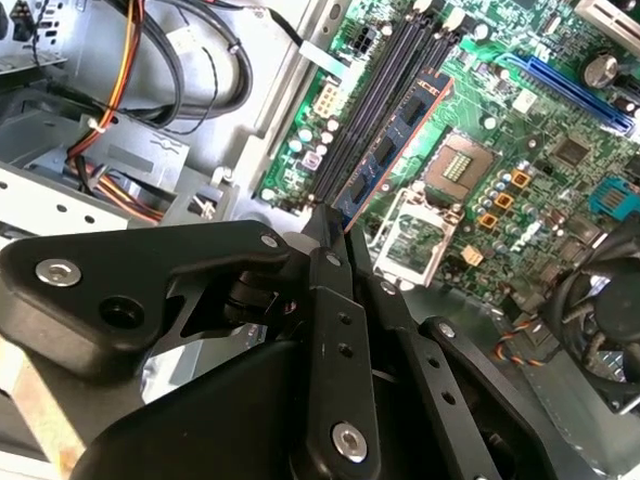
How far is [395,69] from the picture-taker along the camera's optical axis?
0.269 m

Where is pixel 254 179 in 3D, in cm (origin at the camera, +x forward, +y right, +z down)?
(31.3, -4.8, -4.4)

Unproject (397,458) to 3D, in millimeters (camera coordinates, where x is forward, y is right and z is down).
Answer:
(72, 13, 37)

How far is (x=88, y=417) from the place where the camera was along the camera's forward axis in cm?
6.0

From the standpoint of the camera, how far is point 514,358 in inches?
12.22

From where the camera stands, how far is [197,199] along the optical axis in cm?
27.6

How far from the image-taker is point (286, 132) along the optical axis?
0.289 metres

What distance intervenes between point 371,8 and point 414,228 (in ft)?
0.503

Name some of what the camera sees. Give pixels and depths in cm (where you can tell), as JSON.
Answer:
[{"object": "ram", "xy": [398, 139]}, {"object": "fan", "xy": [610, 312], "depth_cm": 25.9}]

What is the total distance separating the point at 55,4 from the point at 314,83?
156mm

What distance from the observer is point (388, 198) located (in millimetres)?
315

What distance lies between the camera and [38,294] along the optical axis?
6.4 cm

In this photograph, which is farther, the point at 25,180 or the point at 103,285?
the point at 25,180

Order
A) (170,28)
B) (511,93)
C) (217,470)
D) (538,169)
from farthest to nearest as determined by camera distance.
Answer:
(538,169) → (511,93) → (170,28) → (217,470)

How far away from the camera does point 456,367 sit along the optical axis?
105 mm

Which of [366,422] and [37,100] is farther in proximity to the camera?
[37,100]

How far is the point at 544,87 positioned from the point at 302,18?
16.3 centimetres

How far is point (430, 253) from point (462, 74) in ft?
0.431
